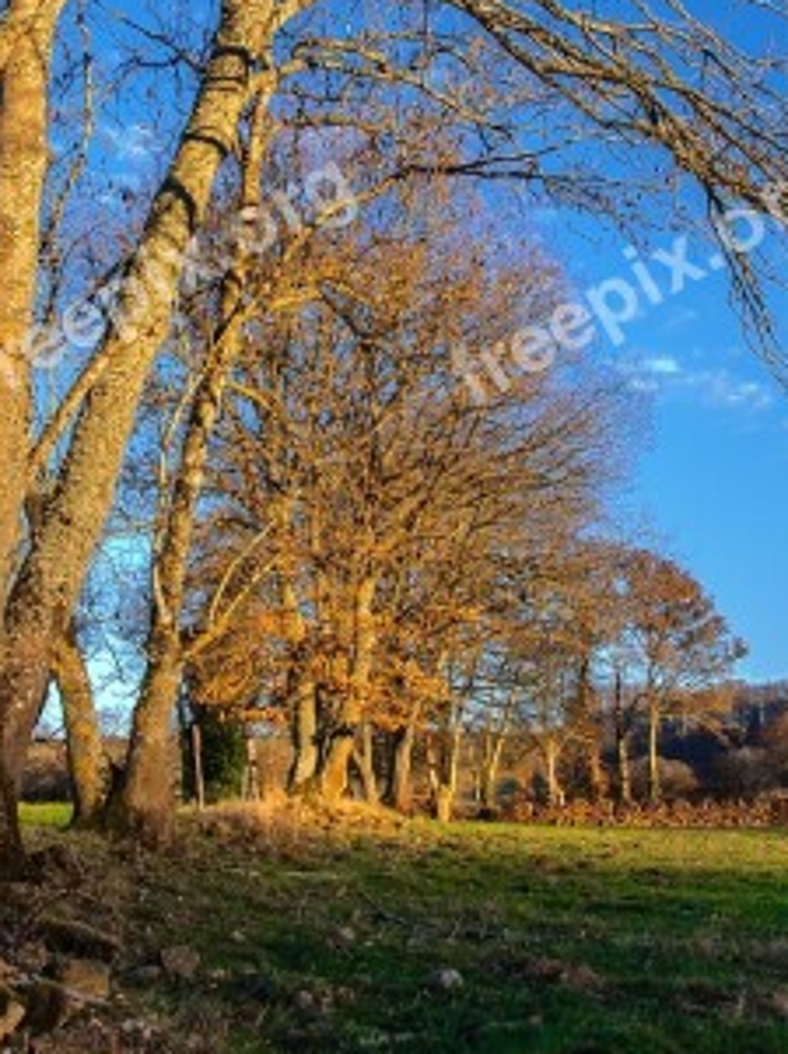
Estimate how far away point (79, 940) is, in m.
6.141
